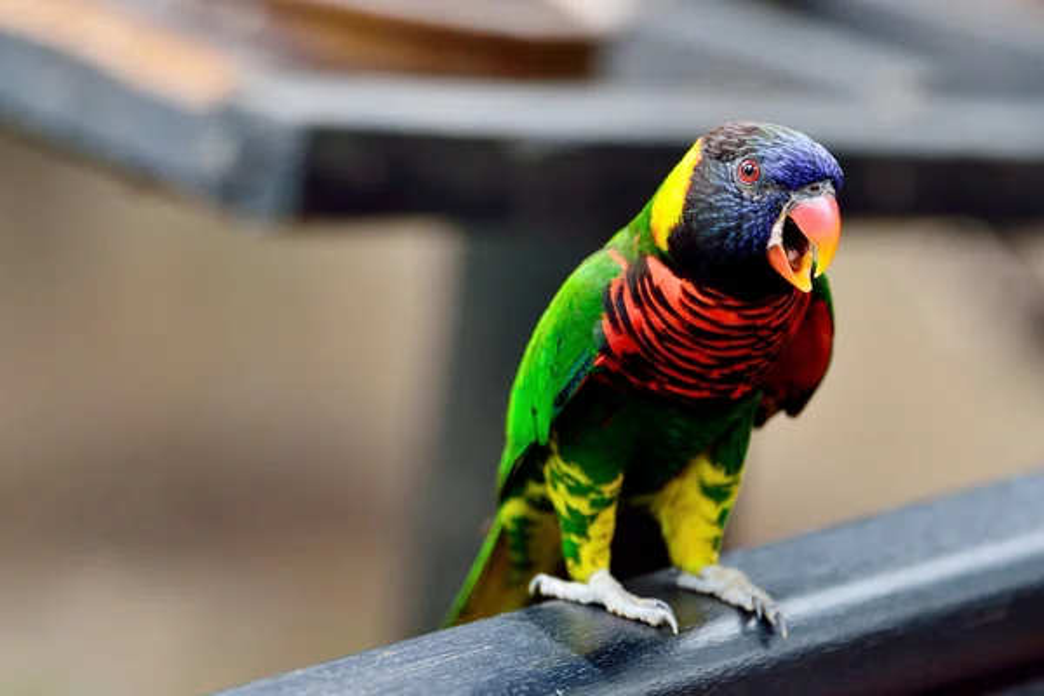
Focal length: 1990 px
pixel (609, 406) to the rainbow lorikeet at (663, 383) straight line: 3 cm
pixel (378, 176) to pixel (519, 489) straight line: 27 cm
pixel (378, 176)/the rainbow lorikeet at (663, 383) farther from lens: Pixel (378, 176)
